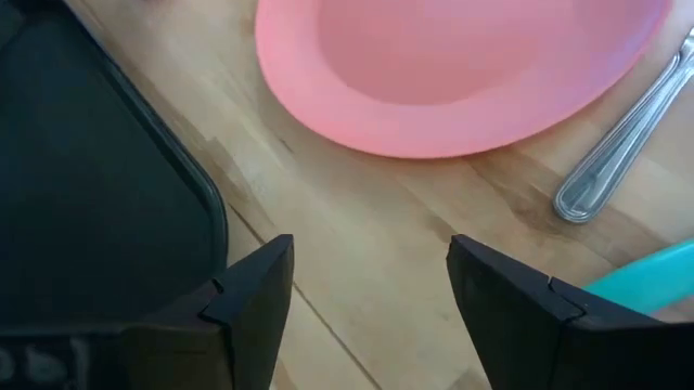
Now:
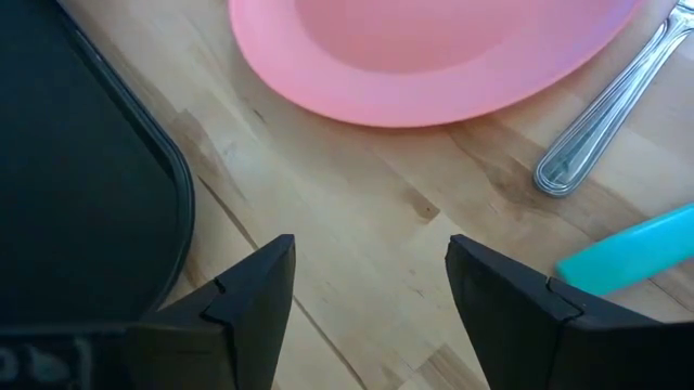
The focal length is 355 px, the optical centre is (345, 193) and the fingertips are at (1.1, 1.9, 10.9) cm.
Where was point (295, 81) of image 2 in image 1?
[320, 113]
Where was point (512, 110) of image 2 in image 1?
[531, 140]
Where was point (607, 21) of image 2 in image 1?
[621, 54]
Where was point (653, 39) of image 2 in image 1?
[666, 70]
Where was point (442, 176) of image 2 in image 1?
[464, 203]
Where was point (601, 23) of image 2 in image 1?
[615, 56]
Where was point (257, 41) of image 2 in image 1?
[283, 75]
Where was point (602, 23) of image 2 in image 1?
[616, 56]
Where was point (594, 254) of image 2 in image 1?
[616, 280]
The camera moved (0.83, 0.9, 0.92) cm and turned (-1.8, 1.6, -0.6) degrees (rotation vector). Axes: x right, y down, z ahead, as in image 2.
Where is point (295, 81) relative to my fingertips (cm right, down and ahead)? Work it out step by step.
In image 1: (320, 113)
Lens distortion: small
Corrected for the turn = (320, 113) rotated by (1.8, -1.6, 0.6) degrees = (311, 101)
Shift in y = 101 - 81 = 20 px
Pixels from centre = 101 - 193 = -92 px
Depth = (focal length * move down - pixels from centre * move ahead) / shift = (355 * 0.9 - (-92) * 0.92) / 20 = (319.5 - (-84.64)) / 20 = 404.14 / 20 = 20.2 cm
Right of the camera = (x - centre x) * depth / focal length = (295 - 345) * 20.2 / 355 = -2.8 cm
Down from the camera = (y - centre y) * depth / focal length = (81 - 193) * 20.2 / 355 = -6.4 cm
From the fingertips = (right, down, depth) - fingertips = (-2.8, -6.4, 20.2) - (1.1, 1.9, 10.9) = (-3.9, -8.3, 9.3) cm
Between the fingers? no
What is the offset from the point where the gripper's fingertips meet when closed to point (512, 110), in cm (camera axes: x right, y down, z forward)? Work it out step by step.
In image 1: (531, 140)
Lens distortion: small
Corrected for the turn = (531, 140) rotated by (1.8, -1.6, 0.6) degrees = (520, 131)
Shift in y = 131 - 110 = 21 px
Pixels from centre = 131 - 193 = -62 px
Depth = (focal length * move down - pixels from centre * move ahead) / shift = (355 * 0.9 - (-62) * 0.92) / 21 = (319.5 - (-57.04)) / 21 = 376.54 / 21 = 17.9 cm
Right of the camera = (x - centre x) * depth / focal length = (512 - 345) * 17.9 / 355 = 8.4 cm
Down from the camera = (y - centre y) * depth / focal length = (110 - 193) * 17.9 / 355 = -4.2 cm
From the fingertips = (right, down, depth) - fingertips = (8.4, -4.2, 17.9) - (1.1, 1.9, 10.9) = (7.3, -6.1, 7.0) cm
Between the fingers? no
